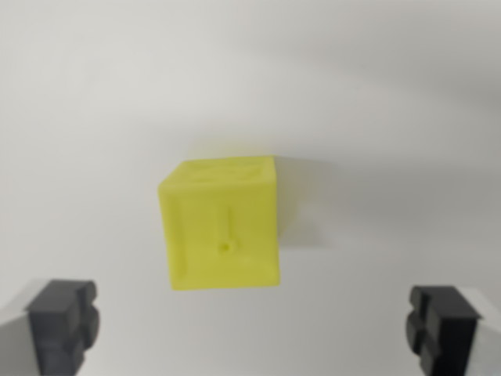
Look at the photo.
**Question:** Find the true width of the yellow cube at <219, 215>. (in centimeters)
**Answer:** Best guess: 5.3 centimetres.

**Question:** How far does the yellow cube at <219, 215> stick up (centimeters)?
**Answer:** It stands 5.0 centimetres high.

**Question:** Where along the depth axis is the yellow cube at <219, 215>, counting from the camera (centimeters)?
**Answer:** 18.7 centimetres.

